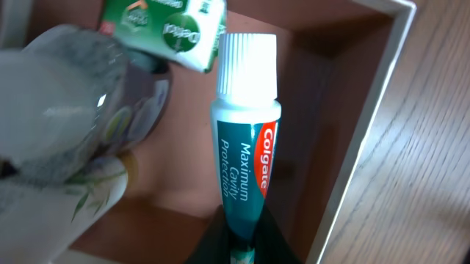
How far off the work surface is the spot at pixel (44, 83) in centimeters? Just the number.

12.6

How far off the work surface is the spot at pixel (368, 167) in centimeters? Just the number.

0.0

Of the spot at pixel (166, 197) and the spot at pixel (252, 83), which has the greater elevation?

spot at pixel (252, 83)

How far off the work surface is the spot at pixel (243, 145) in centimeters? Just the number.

15.5

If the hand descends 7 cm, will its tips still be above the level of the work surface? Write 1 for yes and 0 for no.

1

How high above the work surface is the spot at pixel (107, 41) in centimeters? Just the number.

9.8

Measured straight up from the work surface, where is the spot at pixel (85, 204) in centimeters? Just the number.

8.7

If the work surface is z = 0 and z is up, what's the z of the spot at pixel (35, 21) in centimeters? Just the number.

7.8

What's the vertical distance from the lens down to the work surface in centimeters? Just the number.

21.6

